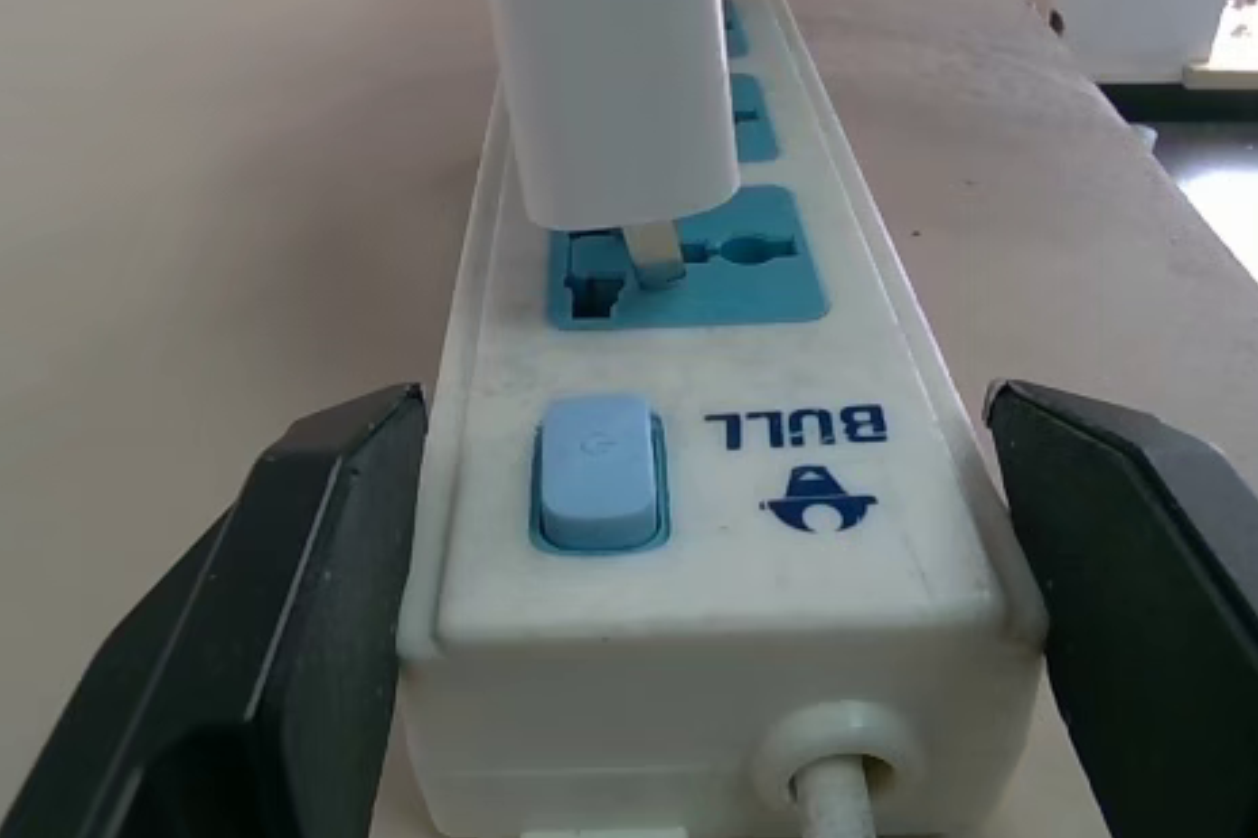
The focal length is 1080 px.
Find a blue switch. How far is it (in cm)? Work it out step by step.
Location: (597, 454)
Edge pixels: (535, 474), (662, 474)
Span in pixels = 662 − 535 = 127 px
True span ≈ 1.2 cm
Distance = focal length × true span / span in pixels = 1080 × 1.2 / 127 = 10.2 cm
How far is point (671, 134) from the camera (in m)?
0.110
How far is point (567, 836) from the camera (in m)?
0.104
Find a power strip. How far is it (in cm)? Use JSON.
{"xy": [828, 597], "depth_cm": 8.9}
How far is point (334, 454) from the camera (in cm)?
8.4
